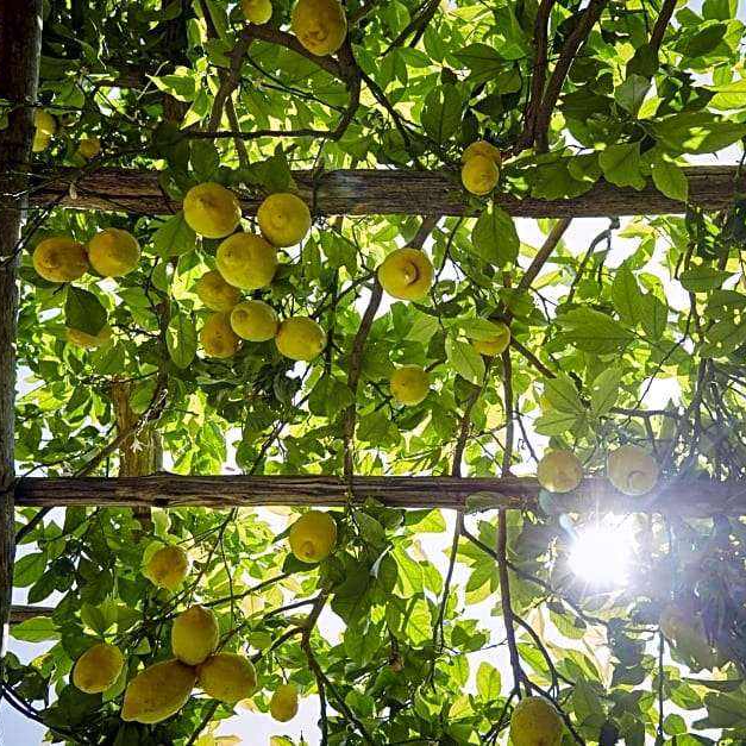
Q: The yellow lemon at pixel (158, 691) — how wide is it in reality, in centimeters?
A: 5.6 cm
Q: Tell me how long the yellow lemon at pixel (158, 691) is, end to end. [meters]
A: 0.090 m
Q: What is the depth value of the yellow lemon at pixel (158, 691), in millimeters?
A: 1215 mm
